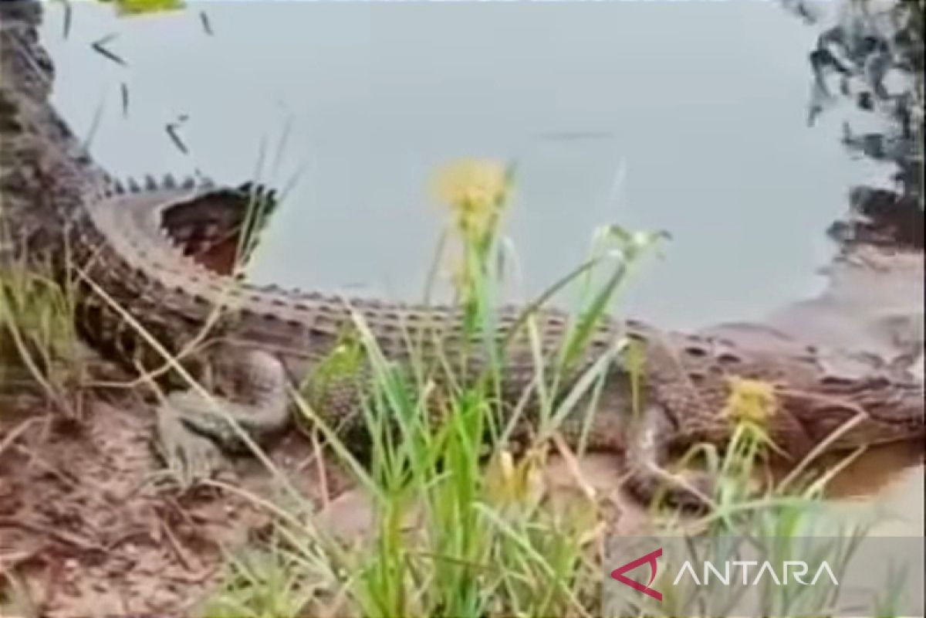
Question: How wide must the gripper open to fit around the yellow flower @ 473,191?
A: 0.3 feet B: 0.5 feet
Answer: A

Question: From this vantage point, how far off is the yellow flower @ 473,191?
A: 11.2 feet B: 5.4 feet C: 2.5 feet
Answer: A

